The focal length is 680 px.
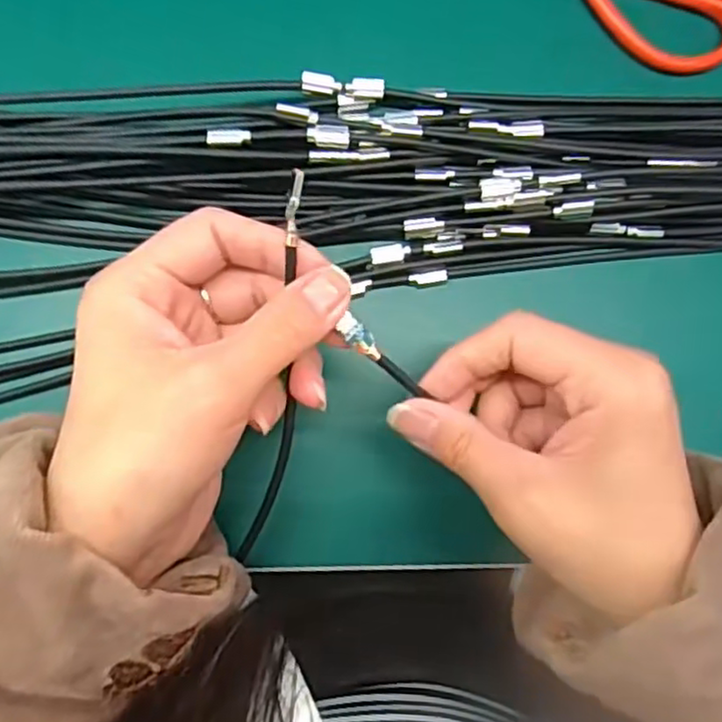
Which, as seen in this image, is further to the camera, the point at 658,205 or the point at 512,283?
the point at 512,283

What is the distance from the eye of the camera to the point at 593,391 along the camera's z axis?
21.3cm

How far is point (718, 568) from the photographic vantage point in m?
0.198

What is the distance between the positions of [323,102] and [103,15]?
18.9 centimetres

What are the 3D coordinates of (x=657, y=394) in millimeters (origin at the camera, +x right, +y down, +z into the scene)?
(93, 10, 208)

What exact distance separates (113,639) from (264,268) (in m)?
0.125

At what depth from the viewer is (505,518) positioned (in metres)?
0.223

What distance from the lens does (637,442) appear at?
0.684 ft

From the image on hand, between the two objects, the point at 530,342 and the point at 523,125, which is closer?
the point at 530,342

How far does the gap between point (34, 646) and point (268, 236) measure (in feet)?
0.458

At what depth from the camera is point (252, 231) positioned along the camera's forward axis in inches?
9.15

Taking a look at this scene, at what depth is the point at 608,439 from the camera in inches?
8.23

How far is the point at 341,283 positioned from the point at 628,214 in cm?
14.7

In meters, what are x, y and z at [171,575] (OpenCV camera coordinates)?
(-0.064, 0.072, 0.230)

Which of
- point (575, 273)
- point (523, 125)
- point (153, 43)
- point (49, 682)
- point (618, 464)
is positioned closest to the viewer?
point (49, 682)

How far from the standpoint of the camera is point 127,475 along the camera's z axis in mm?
196

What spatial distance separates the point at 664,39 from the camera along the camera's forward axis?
32.7 cm

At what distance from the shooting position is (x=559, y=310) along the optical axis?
95.3cm

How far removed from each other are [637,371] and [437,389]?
0.069 meters

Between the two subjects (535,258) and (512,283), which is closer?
(535,258)

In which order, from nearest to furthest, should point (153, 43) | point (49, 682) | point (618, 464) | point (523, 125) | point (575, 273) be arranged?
1. point (49, 682)
2. point (618, 464)
3. point (523, 125)
4. point (153, 43)
5. point (575, 273)

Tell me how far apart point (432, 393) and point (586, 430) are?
0.184 feet

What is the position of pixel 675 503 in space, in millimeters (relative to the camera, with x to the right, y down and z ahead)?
(101, 46, 213)
